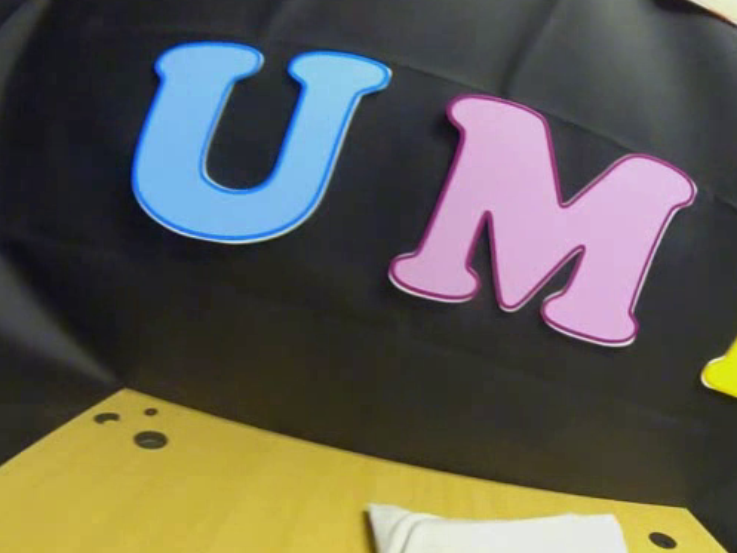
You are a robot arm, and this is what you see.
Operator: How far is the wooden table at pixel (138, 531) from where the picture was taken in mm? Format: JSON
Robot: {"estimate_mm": 427}
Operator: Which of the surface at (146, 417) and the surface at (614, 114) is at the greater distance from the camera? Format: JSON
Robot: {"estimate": "surface at (146, 417)"}
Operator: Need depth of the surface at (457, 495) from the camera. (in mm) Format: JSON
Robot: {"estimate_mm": 642}
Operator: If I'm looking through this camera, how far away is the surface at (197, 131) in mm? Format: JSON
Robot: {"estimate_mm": 594}
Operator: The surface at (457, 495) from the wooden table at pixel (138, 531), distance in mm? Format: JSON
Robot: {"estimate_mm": 473}
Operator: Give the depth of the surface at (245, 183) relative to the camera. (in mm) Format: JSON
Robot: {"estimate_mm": 606}
